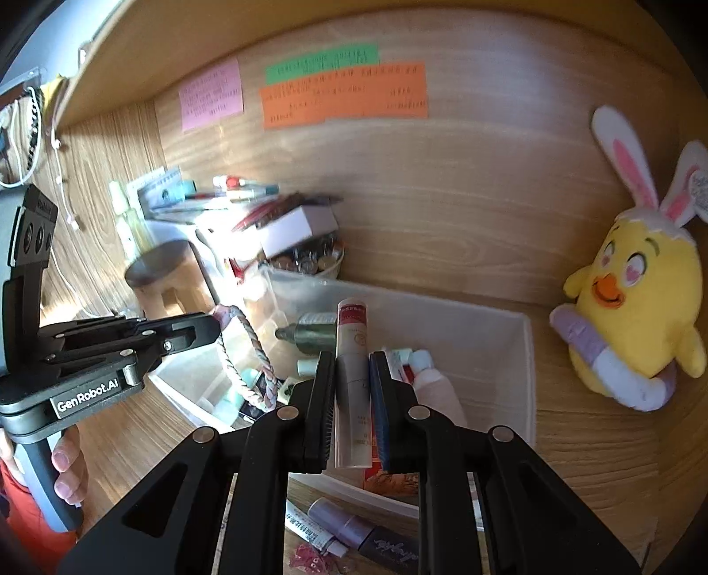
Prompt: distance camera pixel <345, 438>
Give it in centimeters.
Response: 9.6 centimeters

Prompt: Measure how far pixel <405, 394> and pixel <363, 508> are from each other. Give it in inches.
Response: 5.3 inches

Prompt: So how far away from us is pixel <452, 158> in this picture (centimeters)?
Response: 24.6 centimeters

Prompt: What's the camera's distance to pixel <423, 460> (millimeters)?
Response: 61 millimeters

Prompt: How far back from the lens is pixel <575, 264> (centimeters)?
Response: 24.4 centimeters

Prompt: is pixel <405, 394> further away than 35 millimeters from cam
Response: Yes

